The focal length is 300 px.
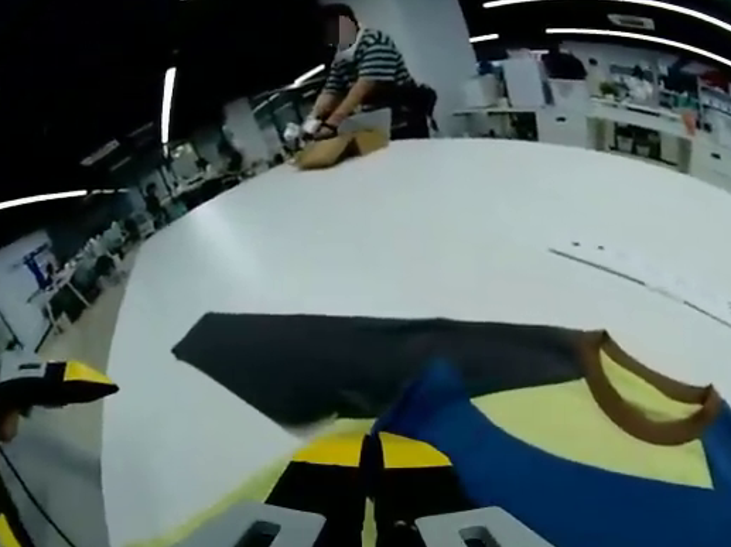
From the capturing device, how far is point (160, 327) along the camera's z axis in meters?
0.405

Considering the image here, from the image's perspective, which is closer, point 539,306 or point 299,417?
point 299,417

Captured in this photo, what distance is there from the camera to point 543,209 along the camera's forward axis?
1.271 ft

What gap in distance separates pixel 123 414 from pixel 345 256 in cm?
37.2

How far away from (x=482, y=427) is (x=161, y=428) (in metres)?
0.297

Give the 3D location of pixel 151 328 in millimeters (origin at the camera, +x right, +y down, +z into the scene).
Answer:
(-364, 87, 411)

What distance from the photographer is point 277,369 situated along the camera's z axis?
260mm

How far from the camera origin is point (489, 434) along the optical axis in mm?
155

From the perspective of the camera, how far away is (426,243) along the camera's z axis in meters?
0.387

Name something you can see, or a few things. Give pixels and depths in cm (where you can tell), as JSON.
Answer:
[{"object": "thin white strip", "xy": [661, 284]}, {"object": "striped shirt", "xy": [364, 64], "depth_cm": 113.5}, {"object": "grey sleeve", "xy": [364, 362], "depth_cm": 24.1}, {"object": "brown collar", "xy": [648, 404]}, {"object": "cardboard box", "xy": [335, 146], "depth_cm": 101.7}]

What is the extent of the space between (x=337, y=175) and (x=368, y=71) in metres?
0.691

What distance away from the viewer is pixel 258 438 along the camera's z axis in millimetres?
201

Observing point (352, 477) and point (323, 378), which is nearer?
point (352, 477)

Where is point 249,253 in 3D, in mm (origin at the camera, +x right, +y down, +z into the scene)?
(-218, -39, 536)

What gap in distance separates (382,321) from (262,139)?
17.571 feet

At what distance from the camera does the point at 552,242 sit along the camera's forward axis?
314mm

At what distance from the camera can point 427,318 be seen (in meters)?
0.267

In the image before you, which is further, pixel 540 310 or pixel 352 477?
pixel 540 310
